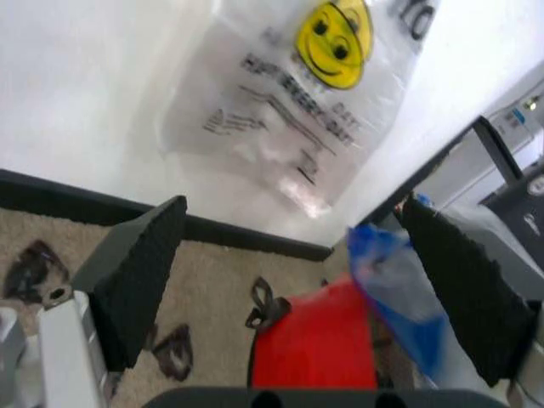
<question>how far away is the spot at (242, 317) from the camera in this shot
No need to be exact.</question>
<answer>0.55 m.</answer>
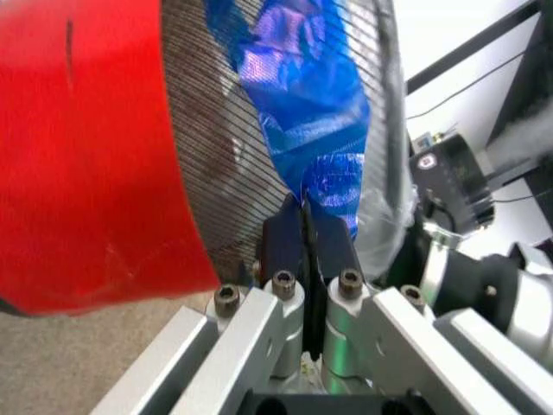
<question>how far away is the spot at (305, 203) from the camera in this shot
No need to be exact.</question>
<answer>0.14 m.</answer>
